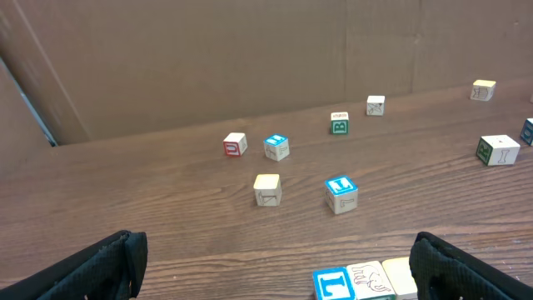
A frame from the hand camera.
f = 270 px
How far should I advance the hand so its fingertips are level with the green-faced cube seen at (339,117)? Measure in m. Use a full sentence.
The remaining forward travel before the fingers are even with the green-faced cube seen at (339,117) is 0.380 m.

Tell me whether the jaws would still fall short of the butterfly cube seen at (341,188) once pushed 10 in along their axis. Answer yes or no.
no

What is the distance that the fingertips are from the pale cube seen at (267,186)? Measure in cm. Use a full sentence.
The separation between the fingertips and the pale cube seen at (267,186) measures 24.3 cm.

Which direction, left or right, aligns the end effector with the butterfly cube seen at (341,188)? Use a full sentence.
For alignment with the butterfly cube seen at (341,188), the direction of travel is right.

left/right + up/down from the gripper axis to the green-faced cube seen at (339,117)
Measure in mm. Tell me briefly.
Shift 125 mm to the right and 83 mm down.

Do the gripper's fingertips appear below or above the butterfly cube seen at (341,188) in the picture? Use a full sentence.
The gripper's fingertips appear below the butterfly cube seen at (341,188) in the picture.

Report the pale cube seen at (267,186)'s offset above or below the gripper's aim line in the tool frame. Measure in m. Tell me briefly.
You'd move 0.116 m down.

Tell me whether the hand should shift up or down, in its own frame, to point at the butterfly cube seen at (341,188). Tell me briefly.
The gripper should go down.

